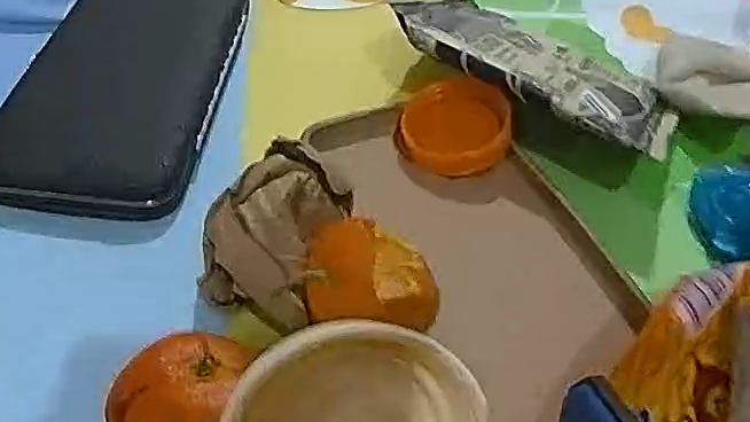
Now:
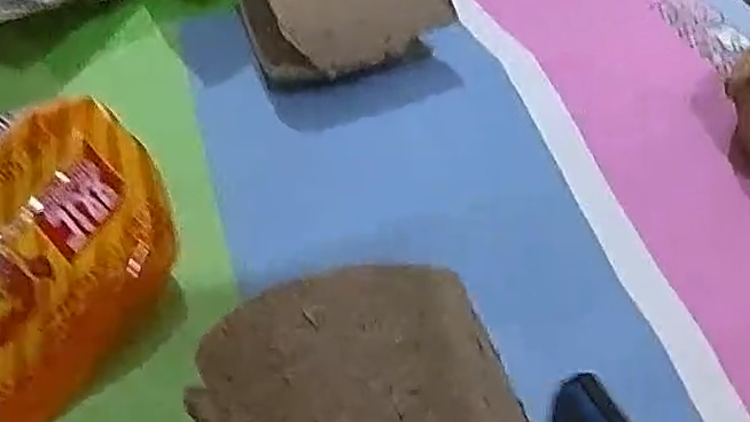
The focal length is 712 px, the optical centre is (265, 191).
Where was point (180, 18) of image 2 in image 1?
[704, 162]
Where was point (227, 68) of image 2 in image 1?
out of view
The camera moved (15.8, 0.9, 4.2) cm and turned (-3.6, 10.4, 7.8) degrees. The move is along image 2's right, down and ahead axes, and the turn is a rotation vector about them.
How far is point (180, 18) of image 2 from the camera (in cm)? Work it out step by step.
In image 1: (704, 162)
Lens distortion: too large to triangulate
Estimated depth: about 23.5 cm
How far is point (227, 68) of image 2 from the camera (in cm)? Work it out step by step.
In image 1: out of view, so can't triangulate
Estimated depth: about 21.5 cm
